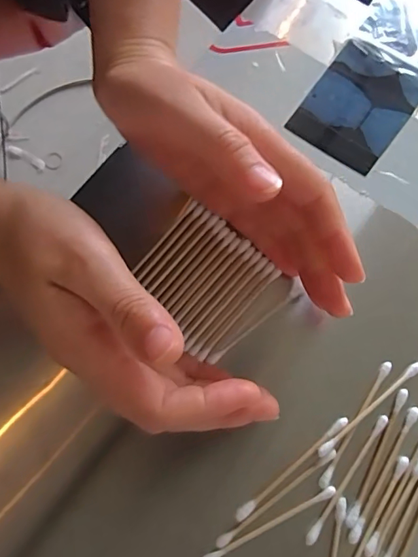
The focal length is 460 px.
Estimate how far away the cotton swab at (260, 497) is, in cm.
23.0
